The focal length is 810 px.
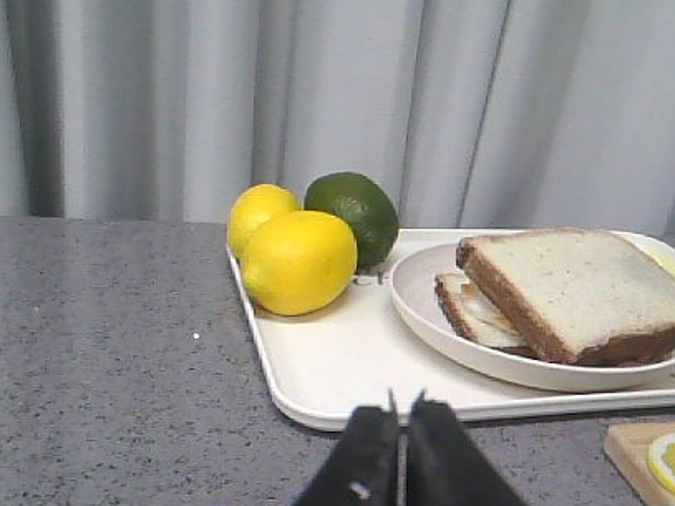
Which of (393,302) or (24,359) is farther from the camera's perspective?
(393,302)

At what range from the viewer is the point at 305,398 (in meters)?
0.430

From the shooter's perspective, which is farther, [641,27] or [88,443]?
[641,27]

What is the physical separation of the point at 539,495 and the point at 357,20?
393 mm

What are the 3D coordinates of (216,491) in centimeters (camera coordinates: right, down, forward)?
(-5.2, 10.4, 35.7)

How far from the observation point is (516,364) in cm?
43.0

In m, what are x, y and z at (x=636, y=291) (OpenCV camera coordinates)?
(0.185, 0.024, 0.492)

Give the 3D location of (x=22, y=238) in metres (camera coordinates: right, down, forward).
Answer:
(-0.227, -0.011, 0.613)

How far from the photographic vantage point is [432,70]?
2.177ft

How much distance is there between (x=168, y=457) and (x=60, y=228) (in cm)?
31.1

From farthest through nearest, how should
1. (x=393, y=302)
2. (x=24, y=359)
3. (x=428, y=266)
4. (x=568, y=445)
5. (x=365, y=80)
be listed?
(x=365, y=80) > (x=428, y=266) > (x=393, y=302) > (x=24, y=359) > (x=568, y=445)

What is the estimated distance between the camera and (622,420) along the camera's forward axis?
43.9 centimetres

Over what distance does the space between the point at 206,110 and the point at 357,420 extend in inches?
21.58

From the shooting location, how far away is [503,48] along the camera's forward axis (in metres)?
0.662

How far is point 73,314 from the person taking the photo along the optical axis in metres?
0.505

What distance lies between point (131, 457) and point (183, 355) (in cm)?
9.6

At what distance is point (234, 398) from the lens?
0.429 m

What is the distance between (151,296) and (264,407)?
149mm

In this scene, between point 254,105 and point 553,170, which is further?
point 553,170

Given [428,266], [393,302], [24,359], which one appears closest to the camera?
[24,359]

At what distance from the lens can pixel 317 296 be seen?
508 millimetres

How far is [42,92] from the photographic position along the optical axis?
2.121 ft

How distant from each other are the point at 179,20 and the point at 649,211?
46.2 centimetres
